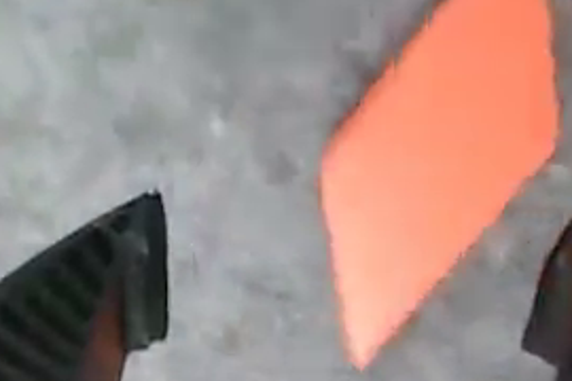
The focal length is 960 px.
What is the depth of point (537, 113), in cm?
14.5
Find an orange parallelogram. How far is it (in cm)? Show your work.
Location: (441, 134)
Endpoints: (375, 78), (516, 193)
Span in pixels = √((516 − 375)² + (193 − 78)²) = 182 px
Actual span ≈ 2.8 cm
Depth = focal length × actual span ÷ span in pixels = 960 × 2.8 ÷ 182 = 14.8 cm
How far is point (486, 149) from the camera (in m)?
0.15
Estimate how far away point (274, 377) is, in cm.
16.7
